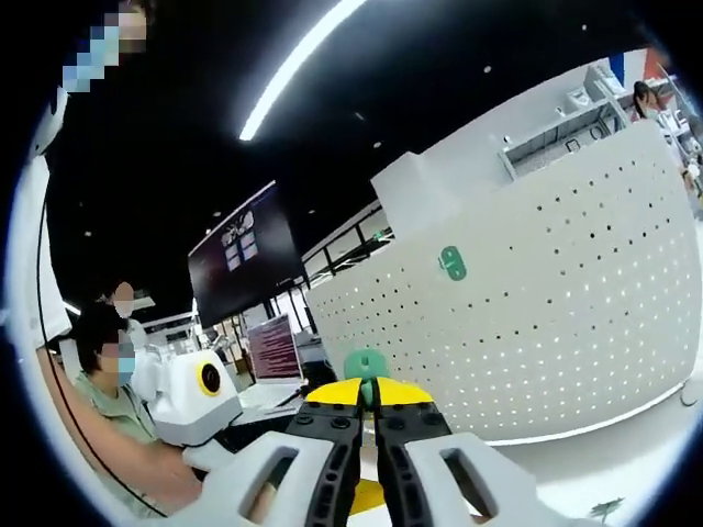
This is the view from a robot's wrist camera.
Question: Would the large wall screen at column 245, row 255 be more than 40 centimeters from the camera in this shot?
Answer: yes

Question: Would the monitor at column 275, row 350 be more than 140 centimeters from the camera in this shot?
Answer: no

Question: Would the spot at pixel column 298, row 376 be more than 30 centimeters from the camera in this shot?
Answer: yes

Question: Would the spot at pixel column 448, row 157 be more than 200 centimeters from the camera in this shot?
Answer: yes

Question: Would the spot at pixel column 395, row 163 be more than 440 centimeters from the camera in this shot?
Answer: no

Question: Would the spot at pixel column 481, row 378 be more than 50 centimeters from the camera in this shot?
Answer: no

